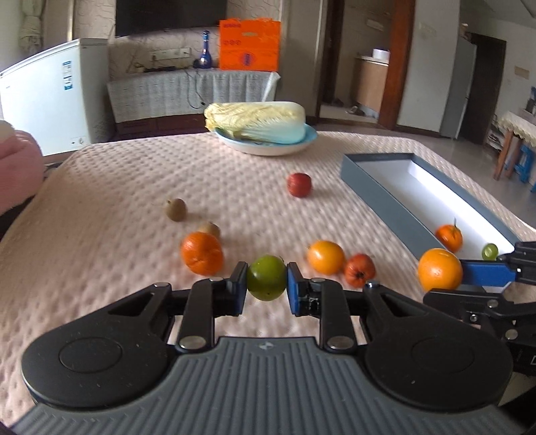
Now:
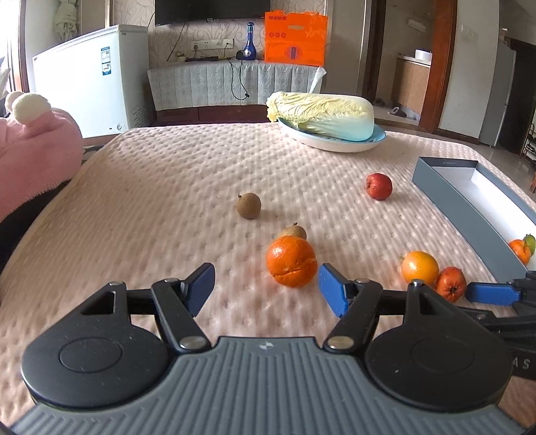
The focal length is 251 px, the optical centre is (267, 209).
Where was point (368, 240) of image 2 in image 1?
[282, 234]
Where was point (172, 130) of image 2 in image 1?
[122, 145]
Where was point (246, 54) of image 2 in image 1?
[202, 63]
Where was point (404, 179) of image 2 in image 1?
[331, 176]
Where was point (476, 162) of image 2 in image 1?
[412, 155]
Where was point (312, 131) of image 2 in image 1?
[247, 138]
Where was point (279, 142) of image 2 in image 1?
[215, 150]
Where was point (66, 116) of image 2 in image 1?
[28, 138]
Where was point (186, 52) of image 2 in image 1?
[145, 62]
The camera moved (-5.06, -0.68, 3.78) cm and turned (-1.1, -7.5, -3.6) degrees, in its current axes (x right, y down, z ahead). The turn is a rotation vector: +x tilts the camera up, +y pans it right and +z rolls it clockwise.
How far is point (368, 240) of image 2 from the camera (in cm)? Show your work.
Match in image 1: (282, 234)
Lens distortion: too large to triangulate
Depth ~ 23.6 cm
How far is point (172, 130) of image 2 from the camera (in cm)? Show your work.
Match in image 1: (122, 145)
Lens distortion: too large to triangulate
Depth ~ 46.3 cm
